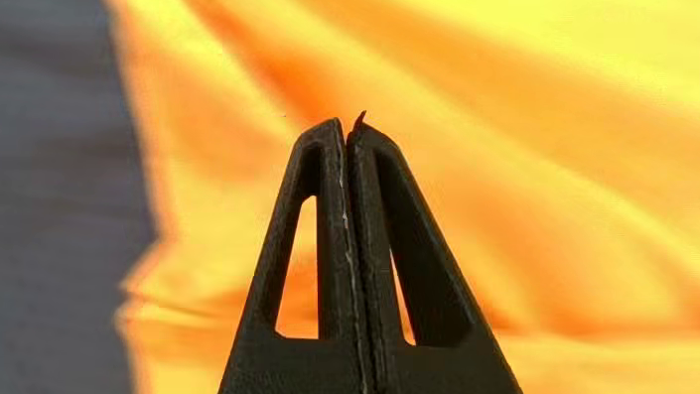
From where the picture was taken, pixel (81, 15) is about 223 millimetres away.
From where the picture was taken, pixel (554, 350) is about 183 millimetres away.
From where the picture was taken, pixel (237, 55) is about 197 millimetres away.
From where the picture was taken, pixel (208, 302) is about 191 millimetres away.
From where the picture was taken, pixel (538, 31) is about 191 millimetres away.
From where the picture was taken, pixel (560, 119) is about 190 millimetres away.
